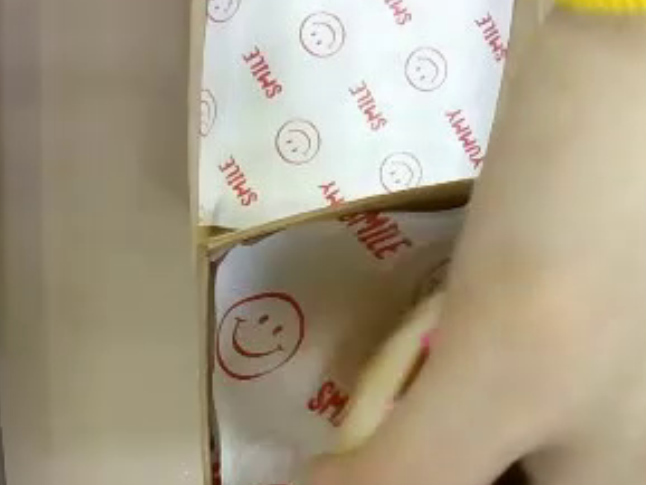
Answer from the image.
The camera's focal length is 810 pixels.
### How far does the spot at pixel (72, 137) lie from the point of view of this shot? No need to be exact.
About 30 cm

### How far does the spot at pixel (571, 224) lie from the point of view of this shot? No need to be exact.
About 11 cm

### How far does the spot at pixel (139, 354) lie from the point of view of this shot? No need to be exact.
About 32 cm

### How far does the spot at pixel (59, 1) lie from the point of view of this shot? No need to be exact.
About 29 cm

